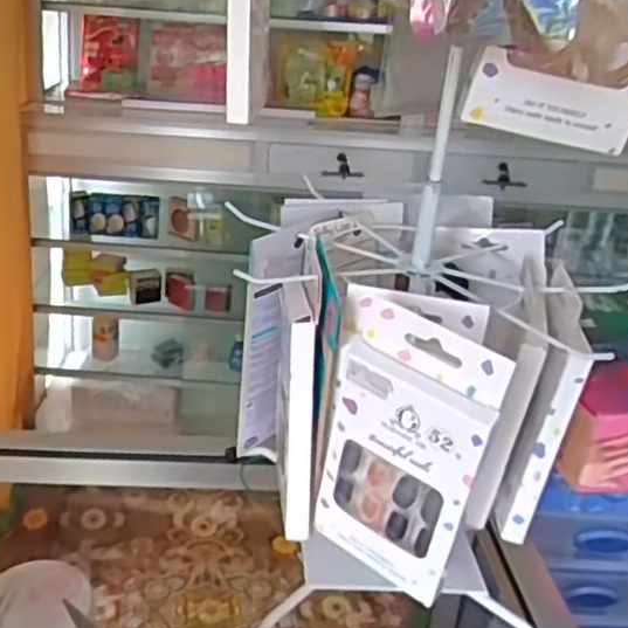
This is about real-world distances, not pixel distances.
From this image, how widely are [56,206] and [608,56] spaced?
1952 millimetres

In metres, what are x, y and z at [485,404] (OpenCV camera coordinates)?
(0.071, 0.037, 0.340)

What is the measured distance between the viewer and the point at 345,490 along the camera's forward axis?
39.6 centimetres

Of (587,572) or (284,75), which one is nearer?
(587,572)

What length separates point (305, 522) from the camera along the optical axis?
40.9 centimetres

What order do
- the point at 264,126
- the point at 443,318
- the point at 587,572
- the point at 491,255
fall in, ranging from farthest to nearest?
the point at 264,126, the point at 587,572, the point at 491,255, the point at 443,318

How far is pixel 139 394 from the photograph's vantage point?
2.065 metres

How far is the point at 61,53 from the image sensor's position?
1959 millimetres

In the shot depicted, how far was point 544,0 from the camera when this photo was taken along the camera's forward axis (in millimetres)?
252

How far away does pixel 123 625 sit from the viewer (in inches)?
66.42

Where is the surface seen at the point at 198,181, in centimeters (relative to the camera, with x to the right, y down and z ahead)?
(-28.0, -32.0, 181.8)

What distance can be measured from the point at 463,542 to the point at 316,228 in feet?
0.714

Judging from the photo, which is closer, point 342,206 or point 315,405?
point 315,405

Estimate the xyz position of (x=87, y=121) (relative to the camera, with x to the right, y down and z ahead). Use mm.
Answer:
(-541, -459, 1747)

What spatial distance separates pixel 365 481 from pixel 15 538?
5.626 ft

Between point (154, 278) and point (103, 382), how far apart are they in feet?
1.108

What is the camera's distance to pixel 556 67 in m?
0.324

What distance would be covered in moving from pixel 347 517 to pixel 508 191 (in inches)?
60.50

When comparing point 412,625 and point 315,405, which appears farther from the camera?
point 412,625

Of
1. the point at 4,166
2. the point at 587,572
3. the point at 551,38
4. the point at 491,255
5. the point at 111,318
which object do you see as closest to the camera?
the point at 551,38

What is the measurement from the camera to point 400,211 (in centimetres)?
48.6

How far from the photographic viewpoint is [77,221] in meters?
1.859

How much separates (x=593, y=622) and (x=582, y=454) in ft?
0.657
